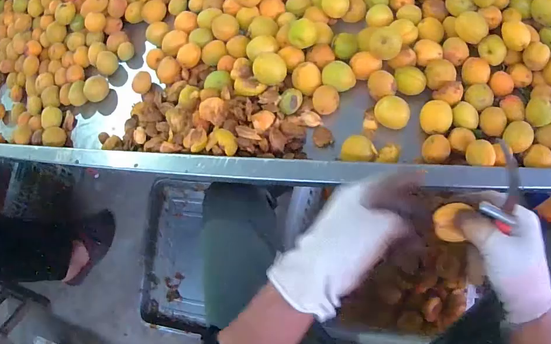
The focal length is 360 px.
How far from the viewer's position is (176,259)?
33.25 inches

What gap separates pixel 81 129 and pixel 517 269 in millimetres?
638

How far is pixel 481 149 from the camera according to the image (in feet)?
1.213

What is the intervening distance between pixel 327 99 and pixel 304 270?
25.3 centimetres

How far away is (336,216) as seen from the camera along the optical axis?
285mm

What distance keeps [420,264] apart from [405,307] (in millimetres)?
88

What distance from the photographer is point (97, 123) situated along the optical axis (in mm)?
551

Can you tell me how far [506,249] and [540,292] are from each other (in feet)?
0.177

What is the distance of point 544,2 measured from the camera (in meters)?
0.370

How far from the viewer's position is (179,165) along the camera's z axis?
43.2 cm

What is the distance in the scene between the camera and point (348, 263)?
0.265 m

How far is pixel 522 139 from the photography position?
37.2 centimetres

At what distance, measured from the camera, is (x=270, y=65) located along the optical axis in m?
0.456

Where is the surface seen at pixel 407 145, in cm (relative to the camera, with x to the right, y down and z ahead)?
(17.2, -3.4, 44.6)

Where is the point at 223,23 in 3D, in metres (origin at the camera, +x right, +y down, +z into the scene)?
(-0.088, -0.223, 0.516)

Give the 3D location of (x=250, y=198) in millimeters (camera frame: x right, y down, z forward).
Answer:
(-34, 35, 488)

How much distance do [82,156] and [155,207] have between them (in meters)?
0.434
